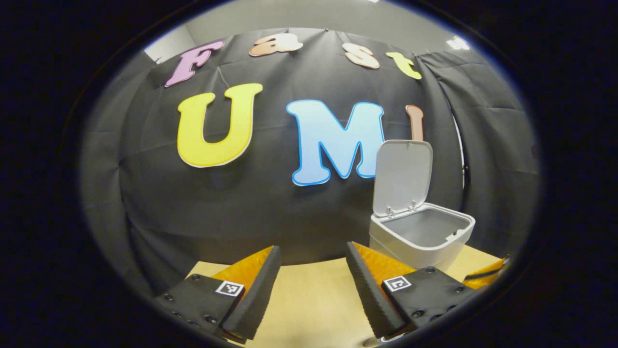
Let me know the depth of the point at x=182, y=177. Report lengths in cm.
41.0 centimetres.
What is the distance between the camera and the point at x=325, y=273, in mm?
463 millimetres.
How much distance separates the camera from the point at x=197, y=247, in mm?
452 millimetres.
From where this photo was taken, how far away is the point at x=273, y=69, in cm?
40.5 centimetres.
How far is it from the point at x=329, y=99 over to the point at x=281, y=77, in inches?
7.5 inches.
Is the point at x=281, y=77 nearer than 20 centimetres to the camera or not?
No.
